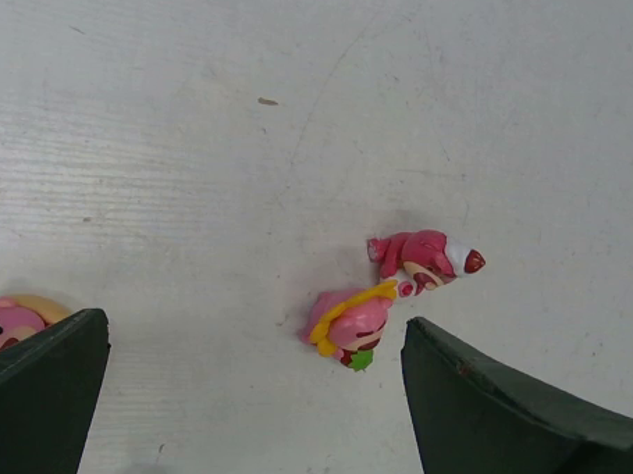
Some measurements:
- depth to pixel column 431, row 116: 37 cm
- pixel column 436, row 145 depth from viewpoint: 37 cm
- farthest of pixel column 533, row 218 and pixel column 213, row 220: pixel column 533, row 218
- pixel column 518, row 432 depth estimate: 8 cm
- camera range to pixel column 461, row 153: 38 cm
- viewer distance to pixel column 448, row 142: 38 cm
